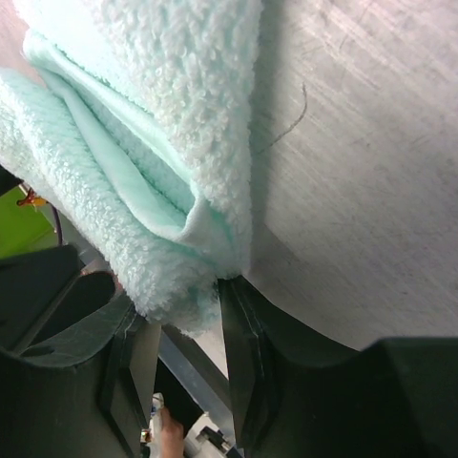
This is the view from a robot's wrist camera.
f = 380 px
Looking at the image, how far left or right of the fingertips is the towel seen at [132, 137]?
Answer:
Left: 0.6 inches
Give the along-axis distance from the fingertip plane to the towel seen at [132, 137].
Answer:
~0.7 inches
